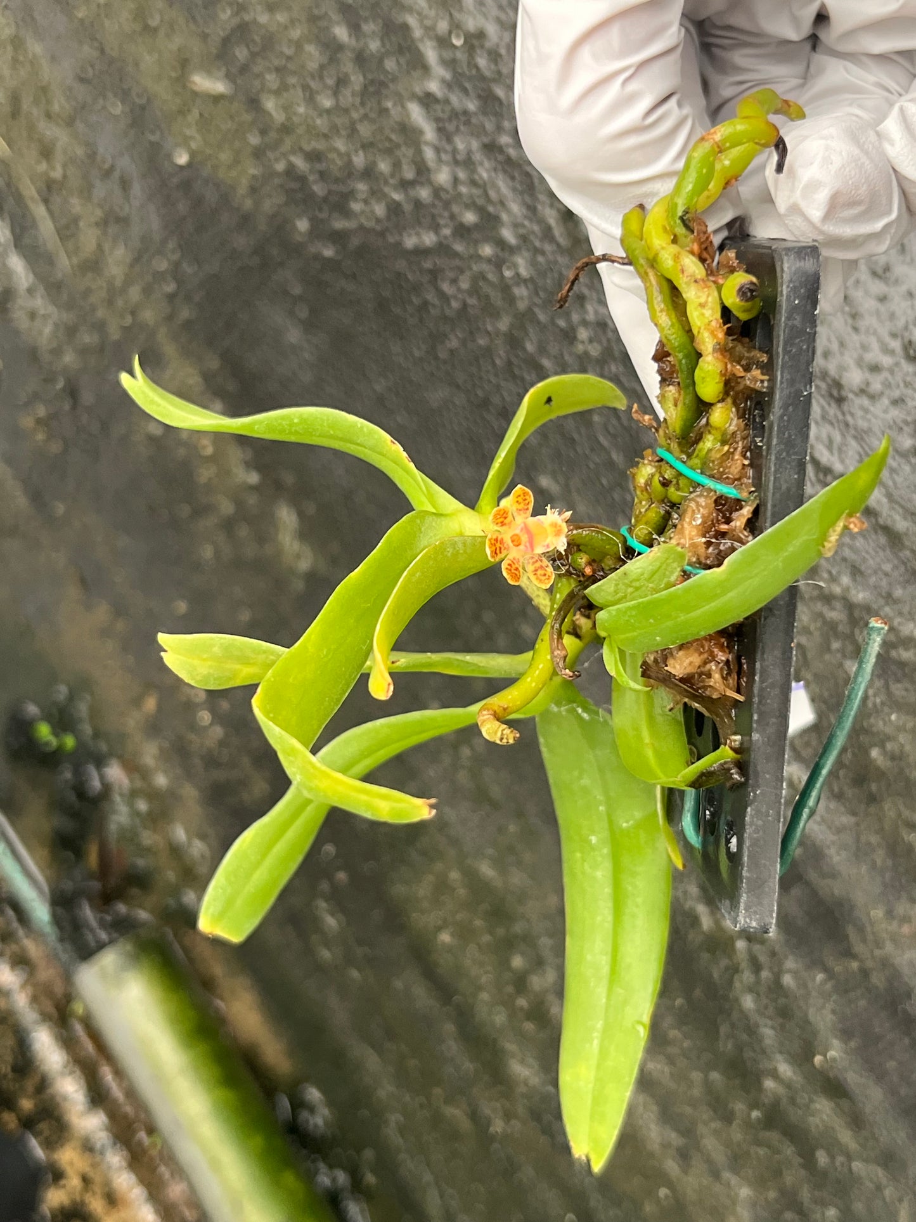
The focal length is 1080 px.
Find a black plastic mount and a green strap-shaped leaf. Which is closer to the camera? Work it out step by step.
Black plastic mount: pixel (774, 624), depth ≈ 22.2 cm
Green strap-shaped leaf: pixel (603, 919), depth ≈ 25.1 cm
Comparison: 22.2 < 25.1
Answer: black plastic mount
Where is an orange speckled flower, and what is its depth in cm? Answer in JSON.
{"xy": [525, 538], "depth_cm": 22.0}
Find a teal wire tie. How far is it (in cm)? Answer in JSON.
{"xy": [833, 743], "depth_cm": 24.0}
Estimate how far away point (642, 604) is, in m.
0.210
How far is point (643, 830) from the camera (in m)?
0.257
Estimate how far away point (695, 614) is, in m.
0.206
